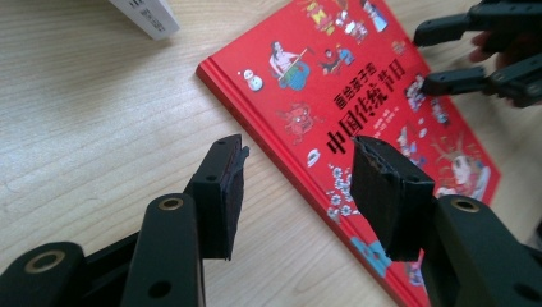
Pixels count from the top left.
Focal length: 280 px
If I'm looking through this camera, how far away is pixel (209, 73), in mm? 154 mm
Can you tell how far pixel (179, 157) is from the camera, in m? 0.148 m
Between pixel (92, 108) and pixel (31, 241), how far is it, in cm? 6.3 cm
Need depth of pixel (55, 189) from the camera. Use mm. 122 mm
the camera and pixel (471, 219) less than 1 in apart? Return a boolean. false
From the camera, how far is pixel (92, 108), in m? 0.134 m
